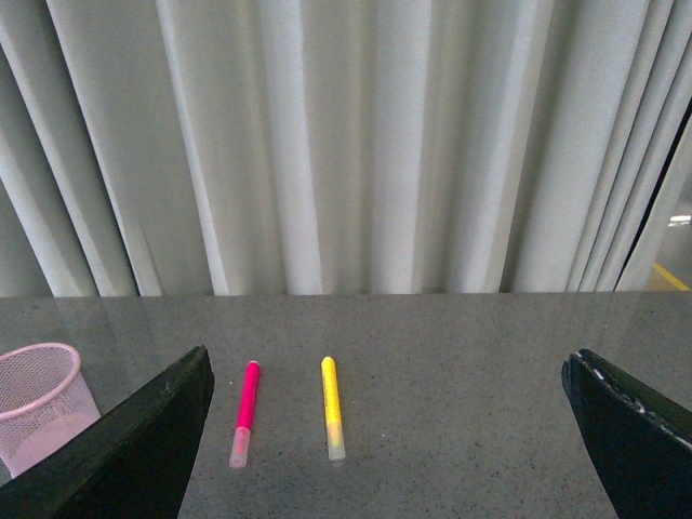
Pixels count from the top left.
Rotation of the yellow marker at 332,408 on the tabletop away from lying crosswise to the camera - 84 degrees
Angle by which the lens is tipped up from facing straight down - 63 degrees
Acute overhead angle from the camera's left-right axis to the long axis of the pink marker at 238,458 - 87 degrees
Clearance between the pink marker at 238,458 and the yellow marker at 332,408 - 7.1 cm
